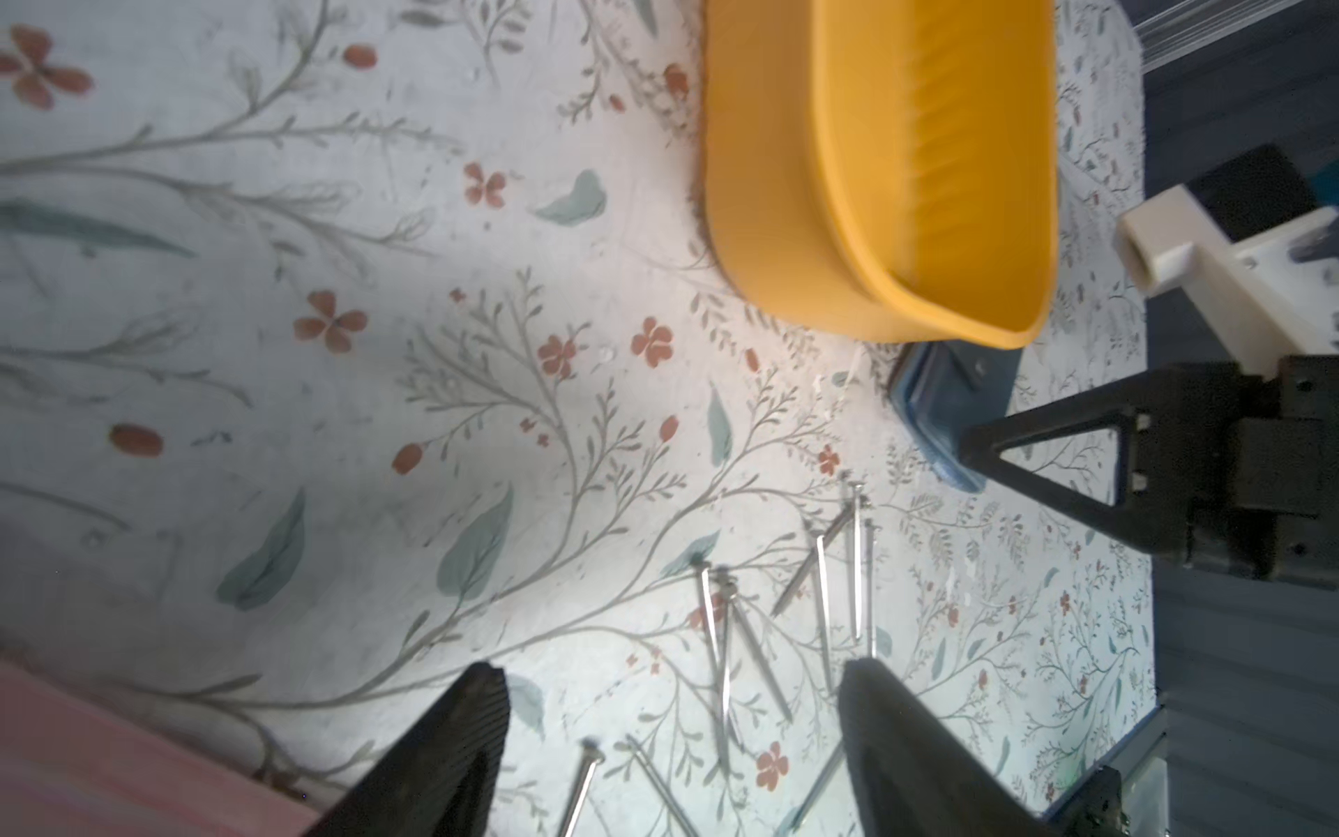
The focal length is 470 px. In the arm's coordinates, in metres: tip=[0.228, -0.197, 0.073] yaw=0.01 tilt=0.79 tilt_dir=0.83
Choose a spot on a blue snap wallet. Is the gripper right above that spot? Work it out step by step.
Blue snap wallet: pixel (935, 406)
Spot straight below the gripper: (558, 606)
Offset right in the image: about 0.198 m
Offset up in the image: about 0.068 m
Image right, in the arm's axes = (cos(yaw), sin(yaw)) = (cos(0.01), sin(0.01)) = (1.000, 0.010)
Image up, in the arm's axes = (-sin(yaw), cos(yaw)) = (-0.010, 1.000)
Move = offset right * image right + offset up * image up = 0.198 * (1.000, 0.010) + 0.068 * (-0.010, 1.000) = (0.197, 0.070) m
Goal = tip + move = (0.228, -0.197) + (0.197, 0.070) = (0.425, -0.127) m
Distance to move = sqrt(0.197^2 + 0.070^2) = 0.209 m
Lined up (within 0.02 m)? 0.209 >= 0.02, so no
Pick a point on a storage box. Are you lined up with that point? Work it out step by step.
Storage box: pixel (906, 168)
Spot straight below the gripper: (558, 606)
Offset right in the image: about 0.184 m
Offset up in the image: about 0.186 m
Image right, in the arm's axes = (cos(yaw), sin(yaw)) = (cos(0.01), sin(0.01)) = (1.000, 0.010)
Image up, in the arm's axes = (-sin(yaw), cos(yaw)) = (-0.010, 1.000)
Move = offset right * image right + offset up * image up = 0.184 * (1.000, 0.010) + 0.186 * (-0.010, 1.000) = (0.182, 0.188) m
Goal = tip + move = (0.228, -0.197) + (0.182, 0.188) = (0.410, -0.009) m
Distance to move = sqrt(0.182^2 + 0.188^2) = 0.262 m
Lined up (within 0.02 m)? 0.262 >= 0.02, so no
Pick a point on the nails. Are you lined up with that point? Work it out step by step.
Nails: pixel (823, 589)
Spot straight below the gripper: (558, 606)
Offset right in the image: about 0.121 m
Offset up in the image: about -0.012 m, after correcting for the viewing angle (in raw pixels, the point is above the landing spot)
Image right, in the arm's axes = (cos(yaw), sin(yaw)) = (cos(0.01), sin(0.01)) = (1.000, 0.010)
Image up, in the arm's axes = (-sin(yaw), cos(yaw)) = (-0.010, 1.000)
Move = offset right * image right + offset up * image up = 0.121 * (1.000, 0.010) + (-0.012) * (-0.010, 1.000) = (0.121, -0.011) m
Goal = tip + move = (0.228, -0.197) + (0.121, -0.011) = (0.349, -0.208) m
Distance to move = sqrt(0.121^2 + (-0.011)^2) = 0.121 m
Lined up (within 0.02 m)? 0.121 >= 0.02, so no
